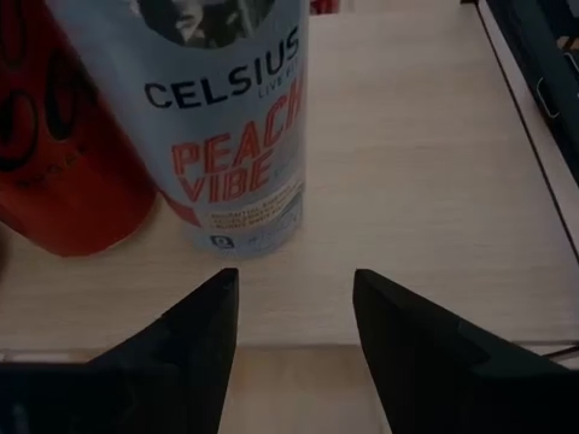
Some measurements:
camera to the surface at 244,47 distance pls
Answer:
Approximately 3.1in.
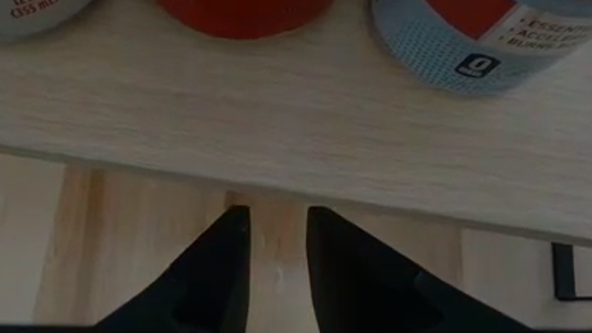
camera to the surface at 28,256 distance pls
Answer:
Approximately 9.9in.
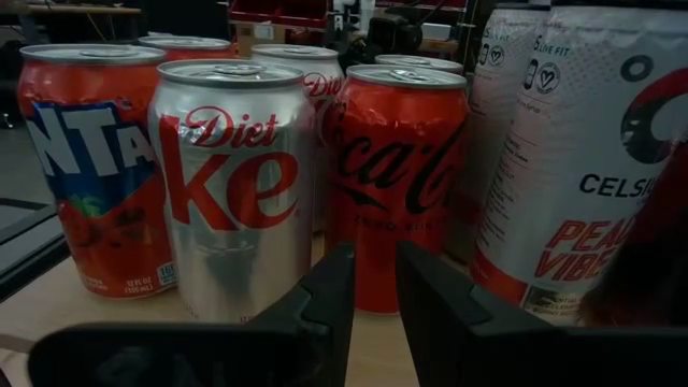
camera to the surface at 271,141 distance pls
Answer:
Approximately 4.7in.
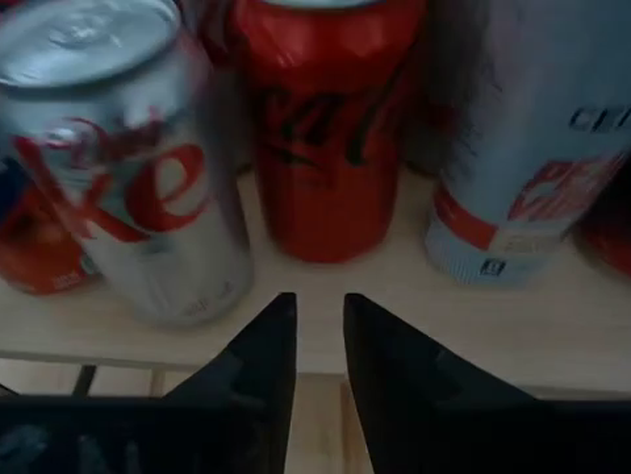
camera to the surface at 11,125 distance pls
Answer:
Approximately 3.9in.
